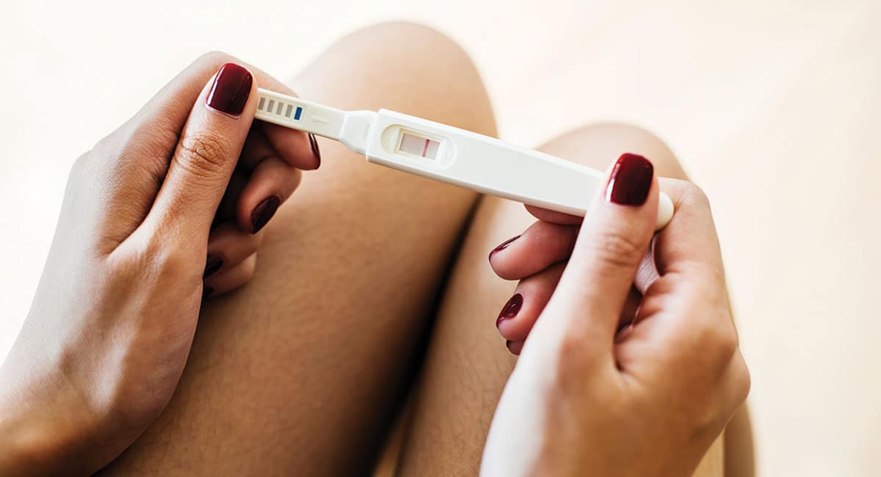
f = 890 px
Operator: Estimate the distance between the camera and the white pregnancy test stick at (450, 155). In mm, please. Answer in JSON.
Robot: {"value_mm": 259}
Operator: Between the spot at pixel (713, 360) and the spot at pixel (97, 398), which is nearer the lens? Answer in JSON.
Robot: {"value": "spot at pixel (713, 360)"}
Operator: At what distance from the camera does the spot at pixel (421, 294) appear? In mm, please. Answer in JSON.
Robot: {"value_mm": 340}
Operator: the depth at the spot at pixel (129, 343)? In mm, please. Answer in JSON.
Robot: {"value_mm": 262}
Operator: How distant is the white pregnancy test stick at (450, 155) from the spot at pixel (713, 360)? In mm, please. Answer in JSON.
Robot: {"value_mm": 92}
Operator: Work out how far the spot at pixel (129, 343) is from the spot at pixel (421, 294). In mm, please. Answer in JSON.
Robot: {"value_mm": 116}
